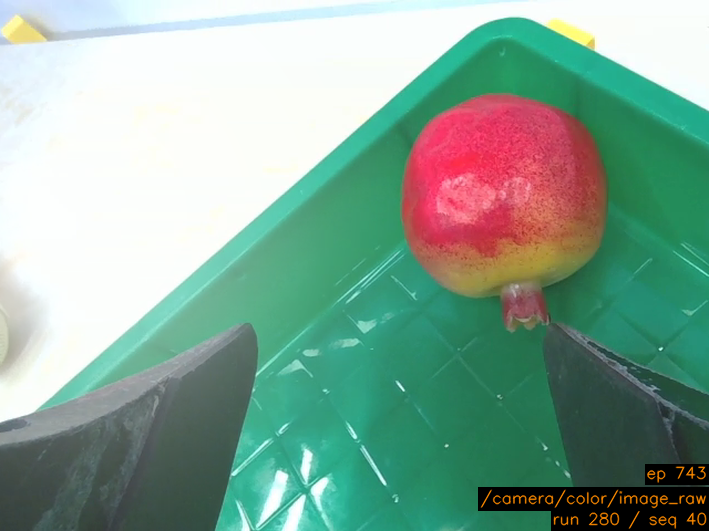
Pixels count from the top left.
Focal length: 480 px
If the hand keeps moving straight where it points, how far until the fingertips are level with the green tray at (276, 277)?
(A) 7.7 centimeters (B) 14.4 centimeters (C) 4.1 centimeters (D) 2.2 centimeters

(C)

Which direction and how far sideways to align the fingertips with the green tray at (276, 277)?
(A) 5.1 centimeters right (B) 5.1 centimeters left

(B)

